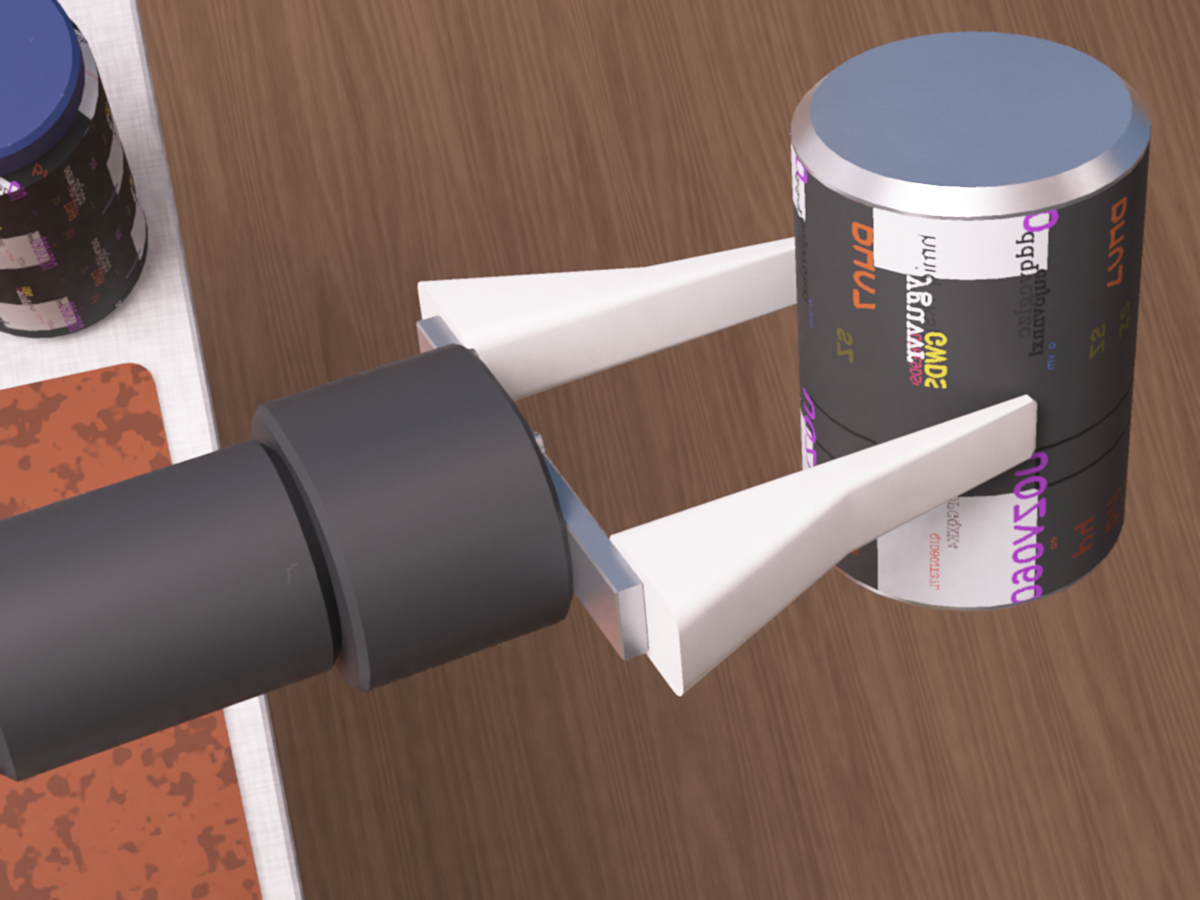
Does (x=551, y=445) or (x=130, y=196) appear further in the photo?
(x=551, y=445)

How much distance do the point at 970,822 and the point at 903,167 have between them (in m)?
1.259

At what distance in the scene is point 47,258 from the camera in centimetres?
79.9

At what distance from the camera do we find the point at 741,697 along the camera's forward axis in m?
1.691

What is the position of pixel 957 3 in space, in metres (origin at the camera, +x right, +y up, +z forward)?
(0.285, 0.356, 1.878)

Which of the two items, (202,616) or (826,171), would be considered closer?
(202,616)

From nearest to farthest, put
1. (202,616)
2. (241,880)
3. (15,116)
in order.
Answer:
(202,616), (15,116), (241,880)

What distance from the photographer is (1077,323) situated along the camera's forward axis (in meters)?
0.481

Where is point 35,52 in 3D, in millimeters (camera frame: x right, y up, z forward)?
(-177, 125, 740)

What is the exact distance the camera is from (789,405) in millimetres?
1763

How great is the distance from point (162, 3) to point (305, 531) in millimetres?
1465

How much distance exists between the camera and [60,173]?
0.754 meters

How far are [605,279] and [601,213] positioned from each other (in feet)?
4.210

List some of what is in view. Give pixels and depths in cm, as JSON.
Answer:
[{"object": "can", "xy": [974, 296], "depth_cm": 47.2}]

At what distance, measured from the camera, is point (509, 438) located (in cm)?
46.0

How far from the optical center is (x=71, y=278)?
82.1cm

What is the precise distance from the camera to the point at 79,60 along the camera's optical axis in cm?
74.2

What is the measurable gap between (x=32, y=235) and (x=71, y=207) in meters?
0.016
